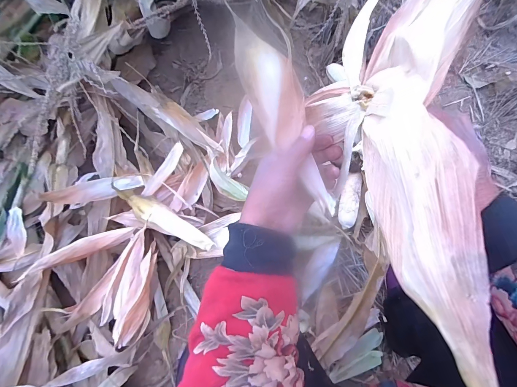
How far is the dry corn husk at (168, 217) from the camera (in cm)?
62.9
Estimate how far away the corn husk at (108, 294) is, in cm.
56.4
